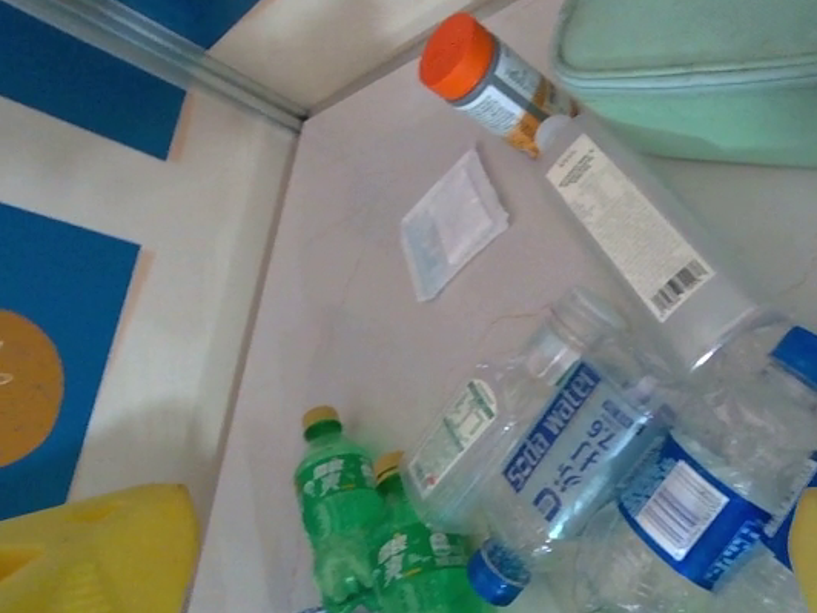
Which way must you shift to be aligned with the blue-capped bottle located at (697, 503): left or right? Right, judging by the image.
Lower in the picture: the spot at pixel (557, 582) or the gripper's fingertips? In the picture, the spot at pixel (557, 582) appears lower than the gripper's fingertips.
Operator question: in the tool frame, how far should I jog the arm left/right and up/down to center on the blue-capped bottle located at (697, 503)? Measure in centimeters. You'd move 8.3 cm to the right and 11.0 cm down.
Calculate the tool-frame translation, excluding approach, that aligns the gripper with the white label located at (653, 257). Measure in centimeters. The sideways and vertical offset from the gripper's axis to the white label located at (653, 257) is 7.6 cm to the right and 3.9 cm down.
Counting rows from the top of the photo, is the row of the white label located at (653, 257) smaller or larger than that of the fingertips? The row number is smaller for the white label located at (653, 257).
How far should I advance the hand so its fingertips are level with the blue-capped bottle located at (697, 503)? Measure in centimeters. The blue-capped bottle located at (697, 503): 11.2 cm.
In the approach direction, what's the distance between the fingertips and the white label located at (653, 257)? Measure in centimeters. Around 19.7 cm forward.
